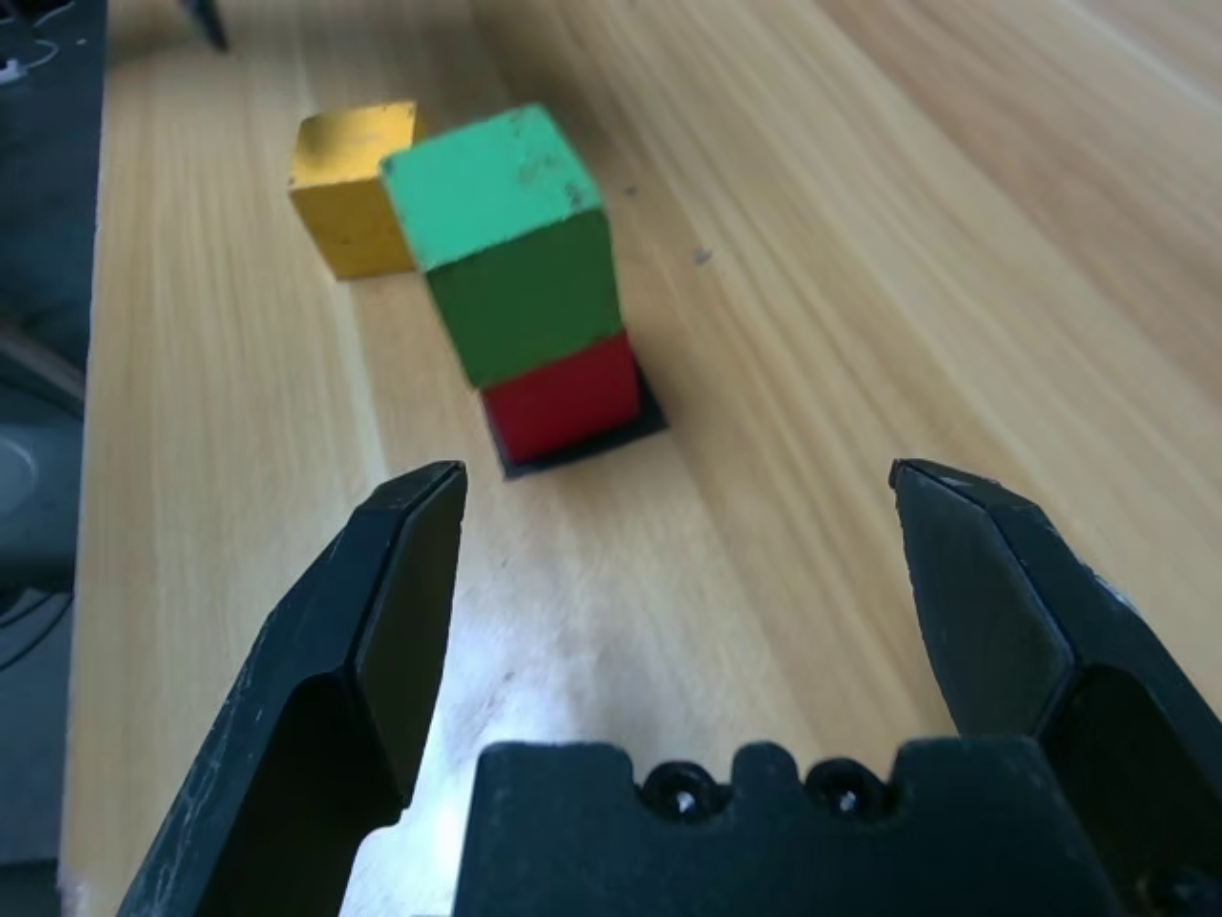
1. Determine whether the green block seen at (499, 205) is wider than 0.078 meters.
No
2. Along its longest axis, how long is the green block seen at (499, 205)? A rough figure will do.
It's about 0.06 meters long.
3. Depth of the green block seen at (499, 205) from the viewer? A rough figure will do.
Around 0.15 meters.
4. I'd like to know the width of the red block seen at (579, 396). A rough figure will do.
Looks like 0.04 meters.
